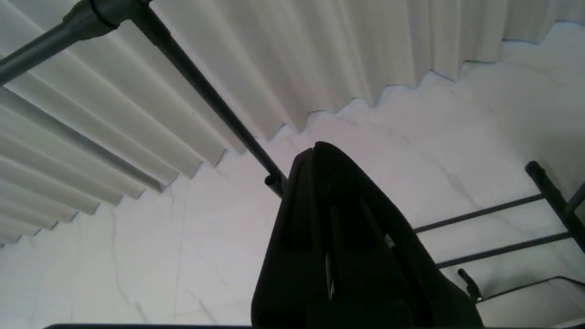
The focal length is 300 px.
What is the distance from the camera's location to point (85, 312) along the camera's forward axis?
61.49 inches

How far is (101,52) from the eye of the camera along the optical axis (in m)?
1.09

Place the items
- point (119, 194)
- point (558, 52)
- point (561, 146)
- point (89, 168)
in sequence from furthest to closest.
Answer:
point (119, 194) → point (89, 168) → point (558, 52) → point (561, 146)

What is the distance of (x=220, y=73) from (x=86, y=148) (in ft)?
2.55

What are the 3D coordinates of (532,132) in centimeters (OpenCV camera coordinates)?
(94.4, -13.8, 114.0)

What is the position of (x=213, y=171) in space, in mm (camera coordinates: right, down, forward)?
(-434, 19, 1685)

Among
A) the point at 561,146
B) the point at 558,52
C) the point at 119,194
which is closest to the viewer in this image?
the point at 561,146

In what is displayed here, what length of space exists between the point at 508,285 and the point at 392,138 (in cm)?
70.4

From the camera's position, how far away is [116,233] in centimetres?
174.4

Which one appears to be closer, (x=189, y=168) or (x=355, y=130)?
(x=355, y=130)

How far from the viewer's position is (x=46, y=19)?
0.96 m

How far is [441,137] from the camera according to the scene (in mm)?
1278

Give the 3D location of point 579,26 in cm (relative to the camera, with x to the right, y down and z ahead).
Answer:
(124.5, -61.1, 126.6)

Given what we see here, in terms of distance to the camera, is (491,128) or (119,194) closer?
(491,128)

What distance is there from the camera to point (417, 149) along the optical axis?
1.29 meters

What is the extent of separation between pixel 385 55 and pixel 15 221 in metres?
2.40

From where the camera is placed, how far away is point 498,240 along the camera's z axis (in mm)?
1009

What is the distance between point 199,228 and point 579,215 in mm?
1525

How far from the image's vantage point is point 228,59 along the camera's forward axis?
1.20 metres

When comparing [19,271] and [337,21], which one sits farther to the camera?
[19,271]

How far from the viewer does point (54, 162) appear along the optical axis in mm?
1511

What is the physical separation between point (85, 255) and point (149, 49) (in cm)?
136.2

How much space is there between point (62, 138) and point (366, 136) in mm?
1401
